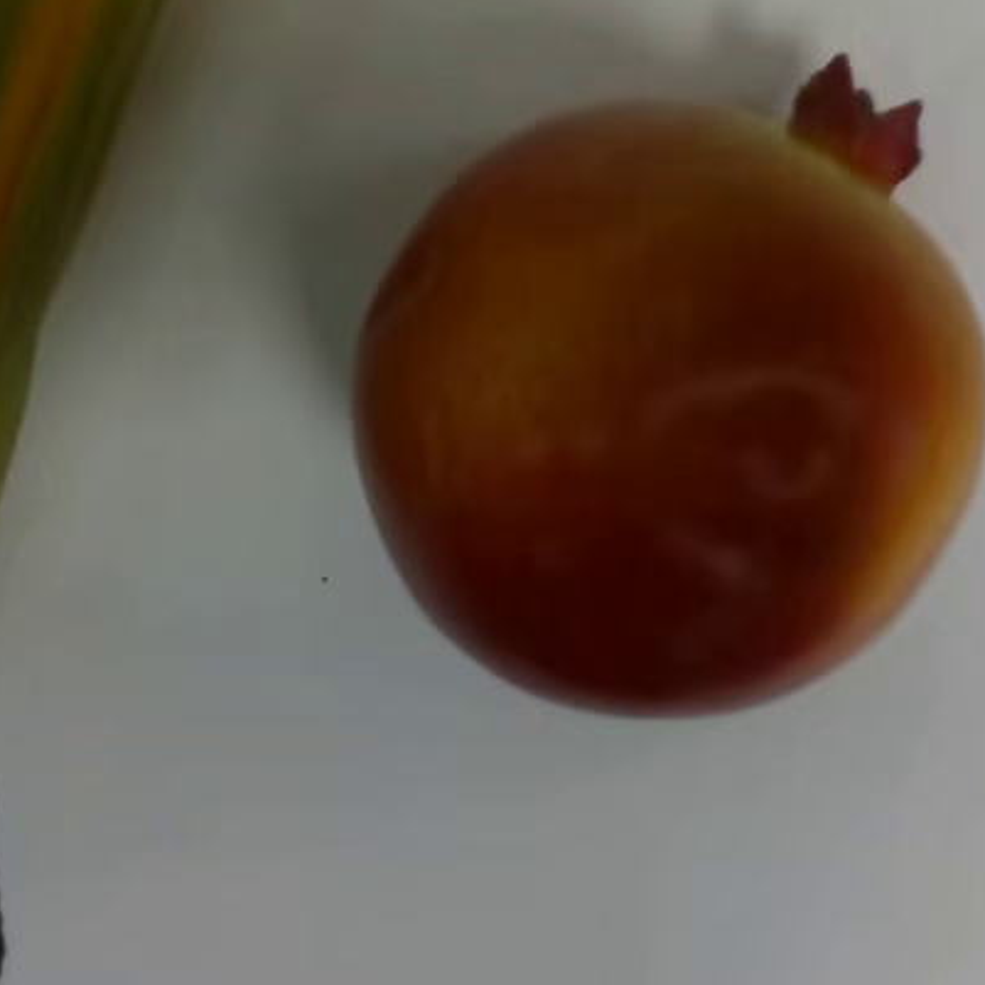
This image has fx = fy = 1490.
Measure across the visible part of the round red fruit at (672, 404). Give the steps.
Actual size ~ 7.1 cm
Edge pixels: (612, 107), (734, 707)
Size in the image = sqrt((734 - 612)**2 + (707 - 107)**2) = 612 px
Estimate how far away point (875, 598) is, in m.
0.168
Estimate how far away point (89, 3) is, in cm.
19.7
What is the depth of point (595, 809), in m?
0.251
